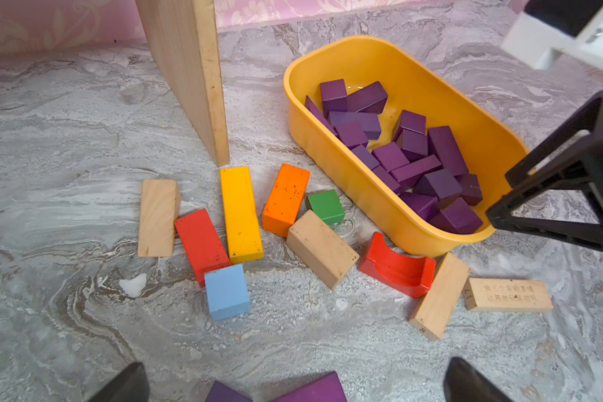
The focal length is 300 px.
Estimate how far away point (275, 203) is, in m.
0.274
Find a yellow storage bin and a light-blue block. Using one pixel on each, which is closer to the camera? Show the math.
Yellow storage bin: pixel (362, 59), depth ≈ 37.6 cm
Light-blue block: pixel (227, 293), depth ≈ 23.0 cm
Depths: 23.0 < 37.6
Closer: light-blue block
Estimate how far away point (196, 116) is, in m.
0.309
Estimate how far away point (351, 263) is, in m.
0.255
